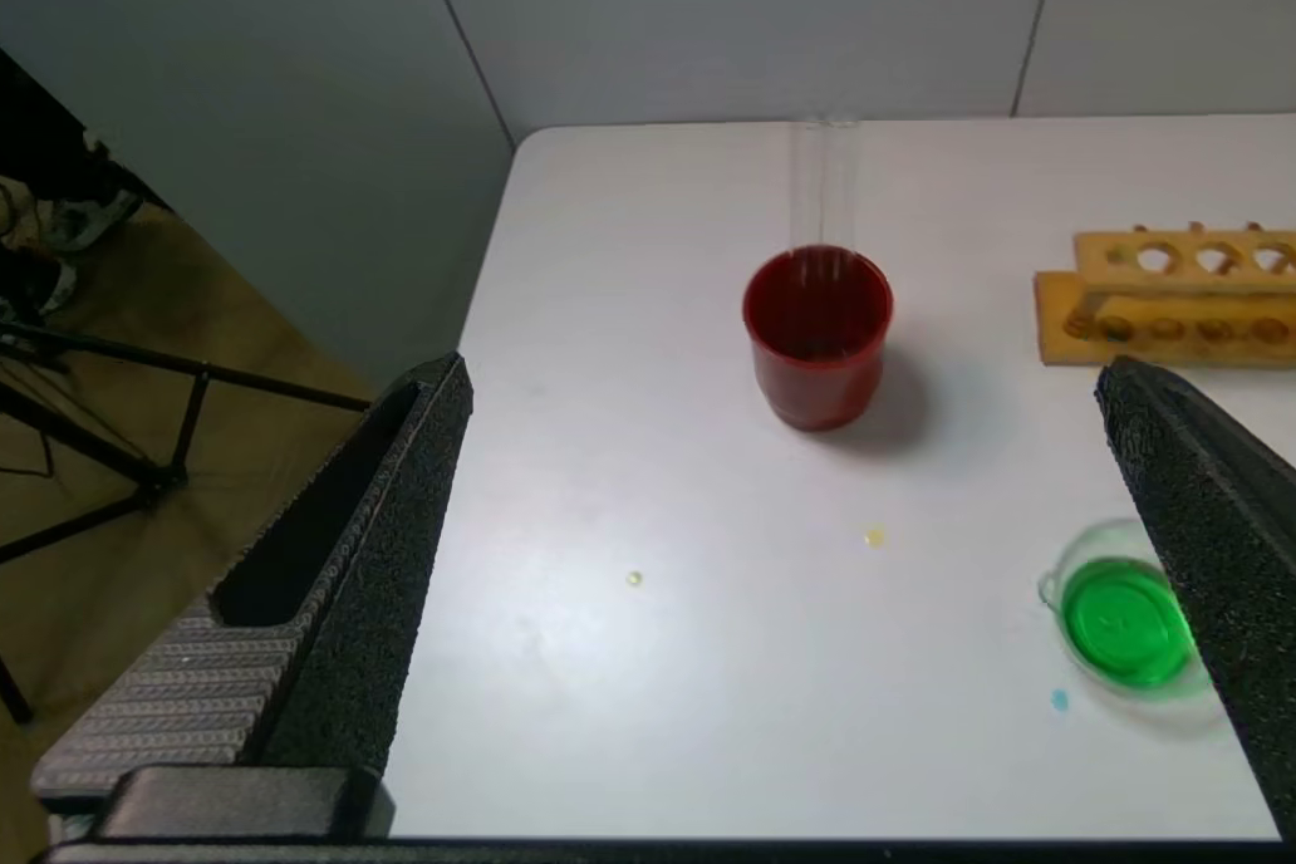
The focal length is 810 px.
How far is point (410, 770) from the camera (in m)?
0.442
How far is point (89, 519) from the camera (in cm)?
134.6
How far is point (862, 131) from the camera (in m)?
0.632
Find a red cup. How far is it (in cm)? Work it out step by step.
Pixel: (818, 300)
Edge pixels: (818, 245), (818, 430)
Size in the image = 430 - 245 = 185 px
True size ~ 10.8 cm
Depth = focal length * true size / size in the image = 810 * 10.8 / 185 = 47.3 cm
